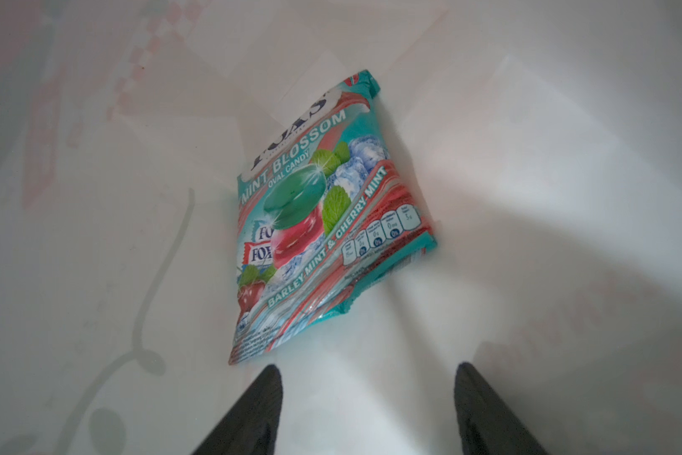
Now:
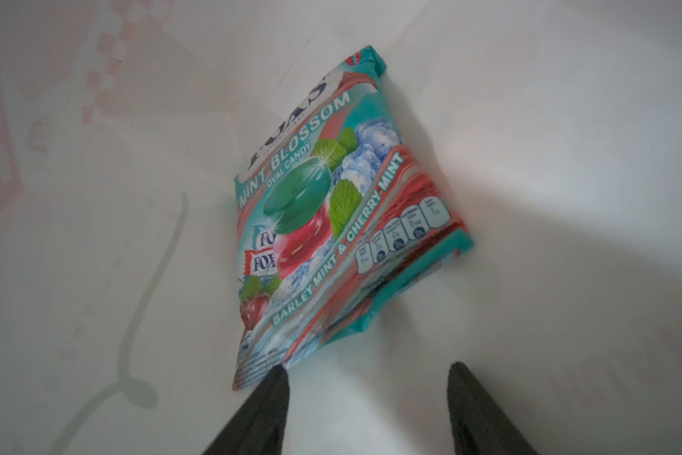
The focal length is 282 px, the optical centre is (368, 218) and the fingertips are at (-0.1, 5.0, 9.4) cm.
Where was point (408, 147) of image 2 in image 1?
[391, 162]
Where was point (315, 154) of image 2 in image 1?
[313, 161]
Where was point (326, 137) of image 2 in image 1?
[323, 147]
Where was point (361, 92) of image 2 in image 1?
[356, 111]
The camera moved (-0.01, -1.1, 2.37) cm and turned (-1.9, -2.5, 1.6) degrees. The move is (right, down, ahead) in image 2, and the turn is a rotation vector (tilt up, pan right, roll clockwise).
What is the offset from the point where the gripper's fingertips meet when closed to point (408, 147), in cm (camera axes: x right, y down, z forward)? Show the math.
Match in image 1: (391, 162)
Lens distortion: small, but non-square pixels can throw off triangulation
Estimated depth ≈ 11.6 cm
Right of the camera ≈ 1.6 cm
Down from the camera ≈ -2.7 cm
From the fingertips = (right, down, depth) - fingertips = (1.6, -2.7, 11.6) - (-0.1, 5.0, 9.4) = (1.7, -7.7, 2.2) cm
Between the fingers? no
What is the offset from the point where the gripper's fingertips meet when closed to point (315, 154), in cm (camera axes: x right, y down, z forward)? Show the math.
Match in image 1: (313, 161)
Lens distortion: small, but non-square pixels can throw off triangulation
Estimated depth ≈ 13.9 cm
Right of the camera ≈ -2.6 cm
Down from the camera ≈ -3.0 cm
From the fingertips = (right, down, depth) - fingertips = (-2.6, -3.0, 13.9) - (-0.1, 5.0, 9.4) = (-2.5, -8.0, 4.5) cm
Between the fingers? no
